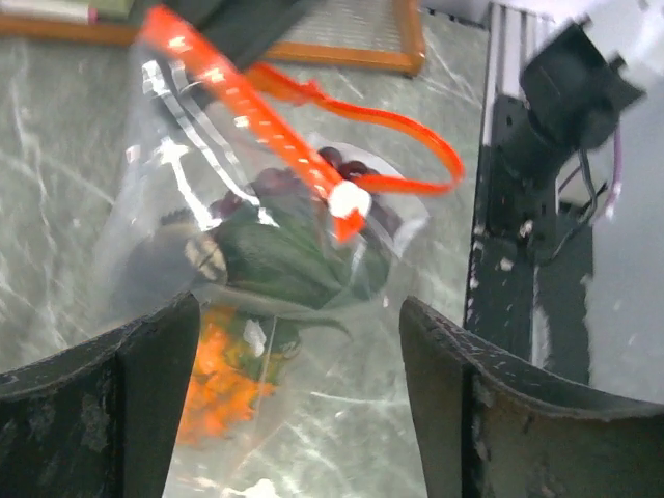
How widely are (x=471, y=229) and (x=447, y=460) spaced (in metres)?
0.372

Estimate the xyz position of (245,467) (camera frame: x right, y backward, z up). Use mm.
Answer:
(-61, -312, -154)

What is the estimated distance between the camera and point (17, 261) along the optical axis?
13.84 inches

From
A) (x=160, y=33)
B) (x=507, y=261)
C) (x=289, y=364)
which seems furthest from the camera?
(x=507, y=261)

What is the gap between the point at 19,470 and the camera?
0.059 metres

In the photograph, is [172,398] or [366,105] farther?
[366,105]

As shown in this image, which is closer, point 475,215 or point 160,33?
point 160,33

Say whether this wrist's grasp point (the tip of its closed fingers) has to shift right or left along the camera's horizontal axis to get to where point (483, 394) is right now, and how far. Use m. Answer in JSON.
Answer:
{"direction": "right", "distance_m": 0.037}

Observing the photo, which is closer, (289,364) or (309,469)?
(309,469)

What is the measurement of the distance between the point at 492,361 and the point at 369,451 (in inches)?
10.72

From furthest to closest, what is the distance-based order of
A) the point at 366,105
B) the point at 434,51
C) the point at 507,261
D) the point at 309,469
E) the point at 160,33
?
1. the point at 434,51
2. the point at 366,105
3. the point at 507,261
4. the point at 309,469
5. the point at 160,33

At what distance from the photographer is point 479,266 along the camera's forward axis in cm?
42.5

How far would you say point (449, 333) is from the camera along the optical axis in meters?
0.108

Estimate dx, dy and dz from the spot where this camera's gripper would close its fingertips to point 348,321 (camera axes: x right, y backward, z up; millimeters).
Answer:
(25, -228, -42)

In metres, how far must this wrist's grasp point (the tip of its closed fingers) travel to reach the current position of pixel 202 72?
0.098

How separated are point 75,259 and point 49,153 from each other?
0.387ft

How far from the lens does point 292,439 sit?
0.326 m

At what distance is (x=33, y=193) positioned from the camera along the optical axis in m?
0.382

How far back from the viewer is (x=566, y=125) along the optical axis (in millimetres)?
382

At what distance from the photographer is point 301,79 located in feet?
1.649

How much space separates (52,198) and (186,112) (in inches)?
11.04

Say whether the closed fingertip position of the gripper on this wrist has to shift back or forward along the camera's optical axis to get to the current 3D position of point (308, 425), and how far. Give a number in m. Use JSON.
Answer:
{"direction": "forward", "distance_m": 0.184}

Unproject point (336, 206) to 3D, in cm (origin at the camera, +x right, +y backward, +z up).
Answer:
(0.2, -17.5, 1.6)

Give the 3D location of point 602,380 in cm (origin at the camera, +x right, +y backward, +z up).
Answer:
(23.1, -38.7, -11.2)

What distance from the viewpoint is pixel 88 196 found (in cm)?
39.0

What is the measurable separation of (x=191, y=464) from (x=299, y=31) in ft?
1.555

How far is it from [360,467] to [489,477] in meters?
0.281
